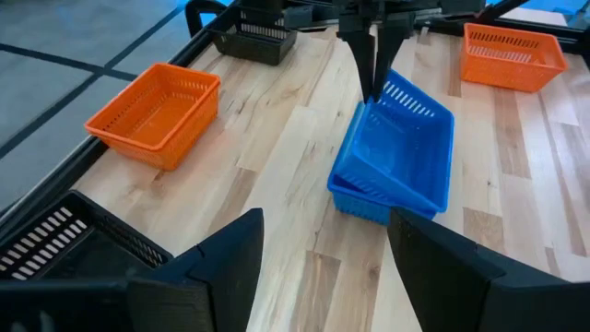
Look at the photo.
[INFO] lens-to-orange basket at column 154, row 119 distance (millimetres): 457
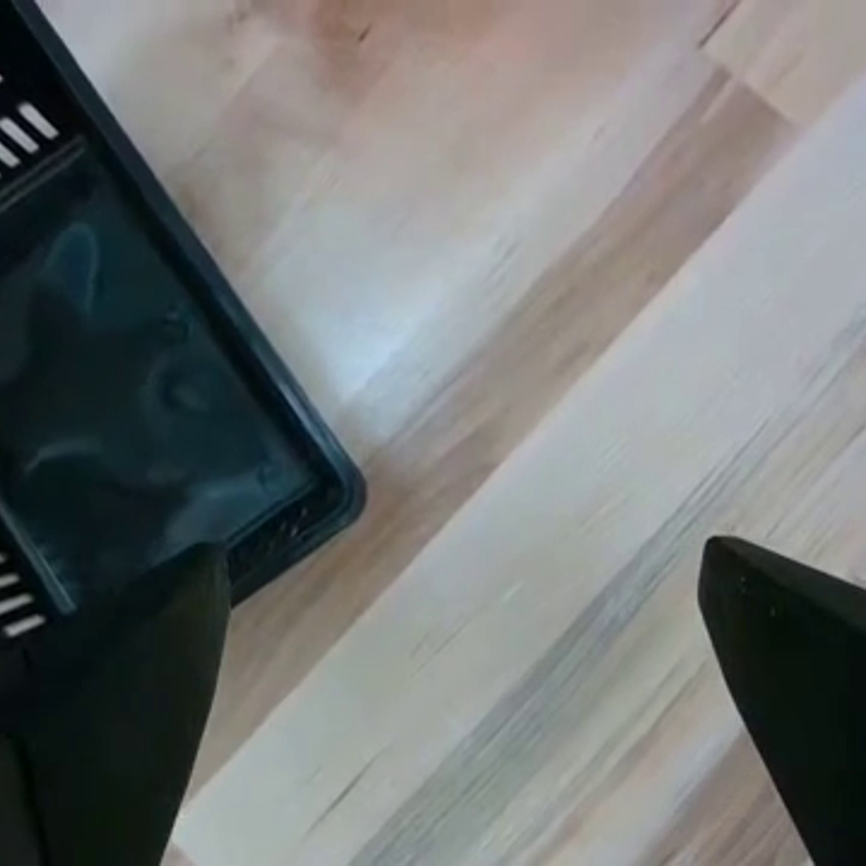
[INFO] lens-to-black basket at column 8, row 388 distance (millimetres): 229
